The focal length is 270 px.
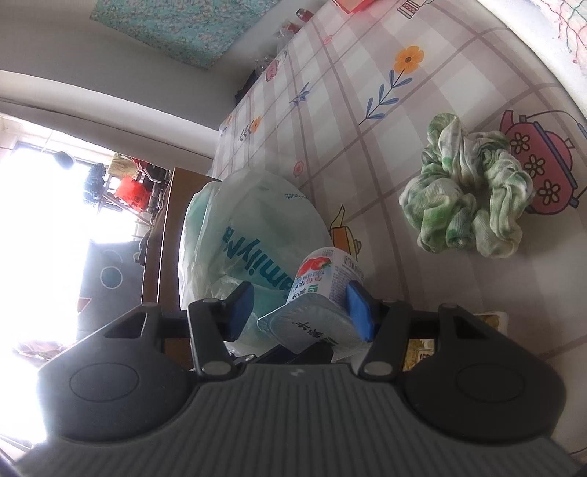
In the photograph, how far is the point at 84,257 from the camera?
200.6 cm

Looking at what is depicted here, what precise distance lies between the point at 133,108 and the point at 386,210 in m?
1.736

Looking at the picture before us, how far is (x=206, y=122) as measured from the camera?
1.609 m

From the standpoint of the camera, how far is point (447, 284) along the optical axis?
152 millimetres

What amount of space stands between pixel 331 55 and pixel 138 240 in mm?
2671

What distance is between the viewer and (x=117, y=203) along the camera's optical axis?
7.562ft

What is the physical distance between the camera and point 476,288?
0.440ft

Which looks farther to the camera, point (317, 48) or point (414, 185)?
point (317, 48)

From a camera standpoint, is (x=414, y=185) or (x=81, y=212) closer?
(x=414, y=185)

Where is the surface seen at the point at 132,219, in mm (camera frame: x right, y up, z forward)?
(-1719, 40, 2495)

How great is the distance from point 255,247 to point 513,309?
0.195m

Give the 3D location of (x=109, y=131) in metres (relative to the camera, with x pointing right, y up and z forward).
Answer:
(-1.260, 0.617, 1.444)

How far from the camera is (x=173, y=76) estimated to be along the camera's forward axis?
5.146 feet

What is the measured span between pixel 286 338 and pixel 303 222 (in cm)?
14.0

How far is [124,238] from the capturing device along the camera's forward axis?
7.857ft

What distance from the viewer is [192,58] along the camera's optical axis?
162.3cm

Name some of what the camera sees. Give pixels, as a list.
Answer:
- window [62, 228]

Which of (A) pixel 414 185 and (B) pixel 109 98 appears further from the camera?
(B) pixel 109 98
